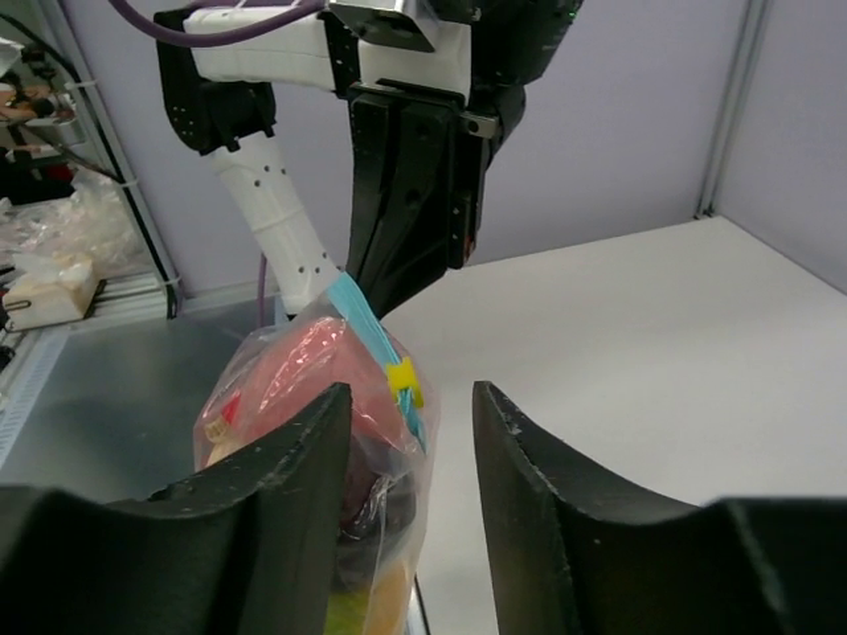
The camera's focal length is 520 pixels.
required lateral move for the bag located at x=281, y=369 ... left
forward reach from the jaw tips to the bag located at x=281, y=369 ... 41 mm
